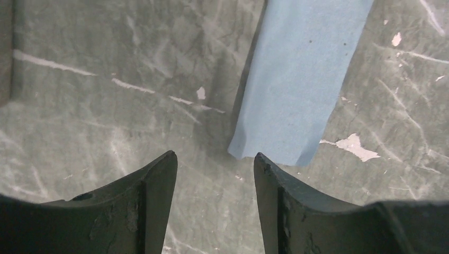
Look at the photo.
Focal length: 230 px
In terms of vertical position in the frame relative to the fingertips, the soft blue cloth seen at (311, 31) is further up.
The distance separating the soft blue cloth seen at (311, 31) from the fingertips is 4.2 in.
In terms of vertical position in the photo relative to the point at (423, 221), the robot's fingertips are further up.
